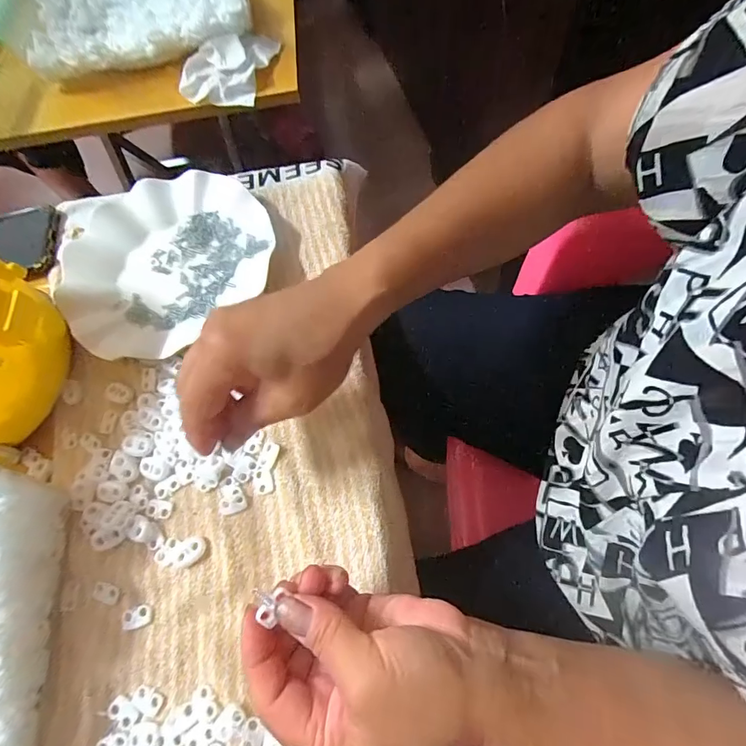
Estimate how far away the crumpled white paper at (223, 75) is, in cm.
48.3
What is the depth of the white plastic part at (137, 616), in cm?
28.1
